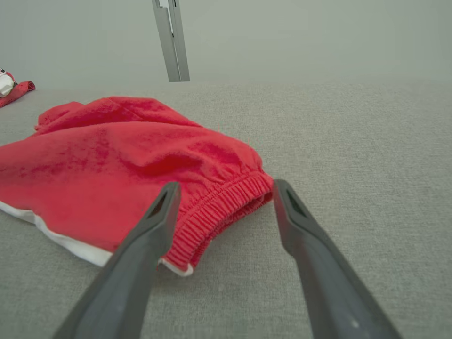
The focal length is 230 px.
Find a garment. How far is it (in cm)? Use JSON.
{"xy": [104, 159], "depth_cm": 19.4}
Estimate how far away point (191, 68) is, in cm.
74.0
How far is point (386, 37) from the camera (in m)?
0.619
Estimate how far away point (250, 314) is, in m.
0.149
